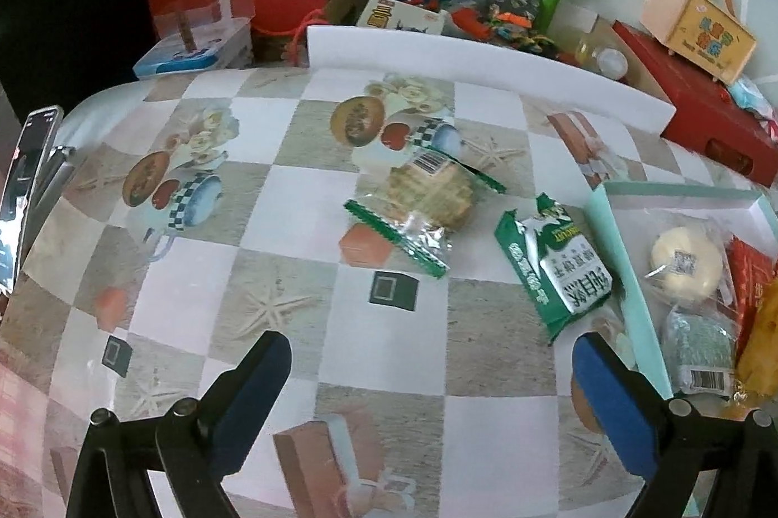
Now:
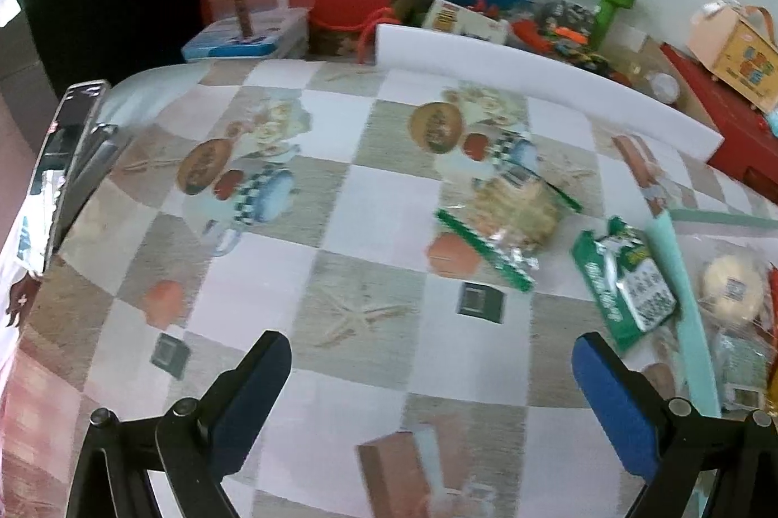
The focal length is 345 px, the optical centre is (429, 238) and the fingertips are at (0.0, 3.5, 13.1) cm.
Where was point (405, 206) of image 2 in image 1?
[321, 201]
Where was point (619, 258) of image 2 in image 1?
[541, 236]
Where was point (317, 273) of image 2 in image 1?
[237, 270]
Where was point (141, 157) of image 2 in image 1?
[92, 175]
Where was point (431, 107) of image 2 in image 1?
[353, 102]
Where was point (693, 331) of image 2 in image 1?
[637, 310]
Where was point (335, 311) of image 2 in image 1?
[252, 305]
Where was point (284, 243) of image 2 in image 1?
[209, 244]
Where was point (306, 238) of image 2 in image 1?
[228, 238]
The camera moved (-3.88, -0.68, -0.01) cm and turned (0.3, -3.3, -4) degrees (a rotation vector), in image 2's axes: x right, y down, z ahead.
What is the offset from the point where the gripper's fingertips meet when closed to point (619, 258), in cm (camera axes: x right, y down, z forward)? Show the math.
In image 1: (541, 236)
Lens distortion: too large to triangulate
Depth by eye ≈ 18.2 cm
Right of the camera ≈ 11.3 cm
Down from the camera ≈ 1.2 cm
From the fingertips = (right, down, depth) - fingertips = (11.3, 1.2, 18.2) - (0.0, 3.5, 13.1) = (11.3, -2.3, 5.1) cm
Between the fingers? no
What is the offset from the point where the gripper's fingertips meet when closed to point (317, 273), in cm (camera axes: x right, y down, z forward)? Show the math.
In image 1: (237, 270)
Lens distortion: too large to triangulate
Depth by eye ≈ 17.8 cm
Right of the camera ≈ -6.0 cm
Down from the camera ≈ 1.9 cm
From the fingertips = (right, down, depth) - fingertips = (-6.0, 1.9, 17.8) - (0.0, 3.5, 13.1) = (-6.0, -1.6, 4.7) cm
Between the fingers? no
